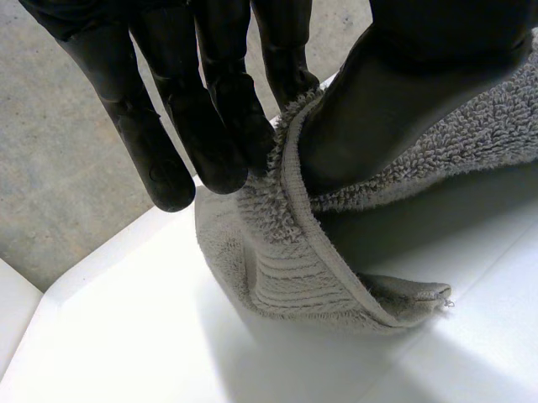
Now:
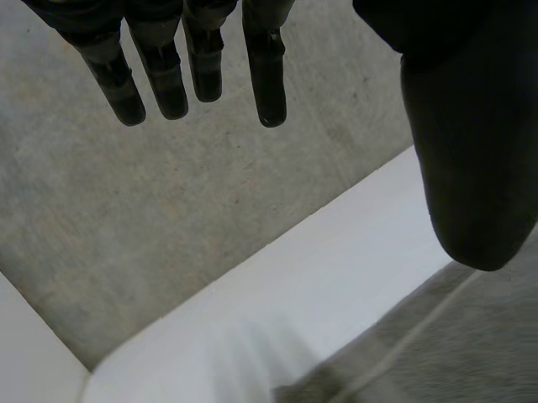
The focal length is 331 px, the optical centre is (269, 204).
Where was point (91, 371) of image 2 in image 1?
[43, 292]
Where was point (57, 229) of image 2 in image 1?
out of view
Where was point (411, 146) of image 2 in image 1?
hidden
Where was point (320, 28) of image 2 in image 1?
out of view
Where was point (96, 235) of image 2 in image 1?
[29, 161]
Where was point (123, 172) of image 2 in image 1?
[48, 95]
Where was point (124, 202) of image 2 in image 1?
[54, 127]
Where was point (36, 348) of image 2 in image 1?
out of view
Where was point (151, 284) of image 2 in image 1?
[95, 208]
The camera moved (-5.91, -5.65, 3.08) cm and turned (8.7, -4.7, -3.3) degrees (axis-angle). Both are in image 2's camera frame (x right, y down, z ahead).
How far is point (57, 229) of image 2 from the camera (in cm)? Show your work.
Match in image 1: out of view, so can't triangulate
Depth ~ 50.6 cm
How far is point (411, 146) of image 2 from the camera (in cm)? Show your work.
Match in image 1: hidden, so can't triangulate
Depth ~ 68.3 cm
